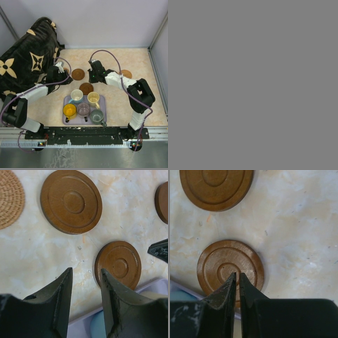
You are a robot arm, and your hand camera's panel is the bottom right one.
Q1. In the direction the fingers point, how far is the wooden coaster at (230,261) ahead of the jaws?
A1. 4.6 cm

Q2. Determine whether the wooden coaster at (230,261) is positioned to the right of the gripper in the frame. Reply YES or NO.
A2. NO

